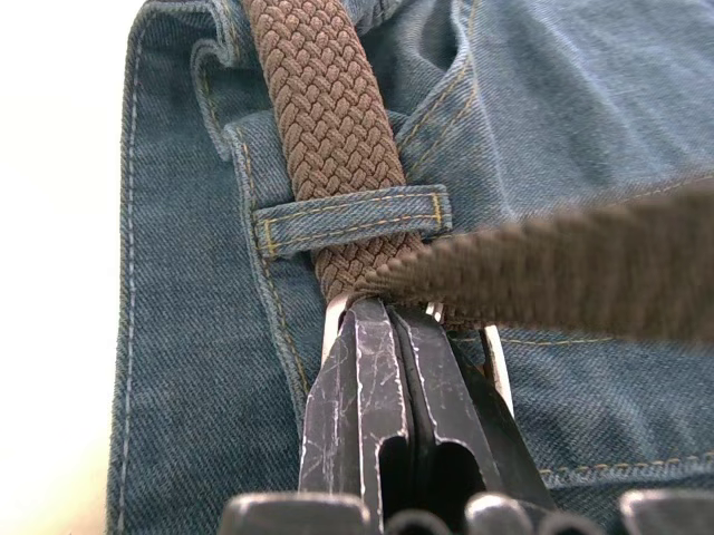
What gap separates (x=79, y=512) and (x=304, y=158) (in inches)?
3.45

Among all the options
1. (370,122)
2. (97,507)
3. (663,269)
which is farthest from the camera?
(370,122)

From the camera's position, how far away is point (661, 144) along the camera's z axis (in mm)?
156

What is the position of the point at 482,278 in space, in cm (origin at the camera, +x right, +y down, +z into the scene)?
(1.9, 0.2, 6.6)

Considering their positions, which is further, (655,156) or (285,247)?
(655,156)

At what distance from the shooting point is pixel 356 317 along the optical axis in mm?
84

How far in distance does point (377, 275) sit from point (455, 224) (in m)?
0.037

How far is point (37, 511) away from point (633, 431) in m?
0.127

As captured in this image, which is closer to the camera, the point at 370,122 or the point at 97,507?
the point at 97,507

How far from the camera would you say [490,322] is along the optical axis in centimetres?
7.7

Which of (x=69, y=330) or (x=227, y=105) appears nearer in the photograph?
(x=69, y=330)

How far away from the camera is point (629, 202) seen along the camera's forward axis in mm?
49

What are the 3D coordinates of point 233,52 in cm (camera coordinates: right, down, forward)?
(-3.6, -6.1, 12.4)

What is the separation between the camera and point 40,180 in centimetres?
11.5

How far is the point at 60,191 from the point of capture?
0.114 m

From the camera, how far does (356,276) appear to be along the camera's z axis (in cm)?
9.9

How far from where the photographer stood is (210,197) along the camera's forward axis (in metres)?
0.120

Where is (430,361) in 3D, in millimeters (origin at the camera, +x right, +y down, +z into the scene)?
(11, 15, 69)

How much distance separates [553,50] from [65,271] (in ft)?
0.605

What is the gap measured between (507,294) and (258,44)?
0.309ft

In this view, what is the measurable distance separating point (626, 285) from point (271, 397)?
0.237 feet

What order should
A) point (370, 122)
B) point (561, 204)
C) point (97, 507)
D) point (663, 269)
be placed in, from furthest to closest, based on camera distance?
point (561, 204), point (370, 122), point (97, 507), point (663, 269)

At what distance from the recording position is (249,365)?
99 millimetres
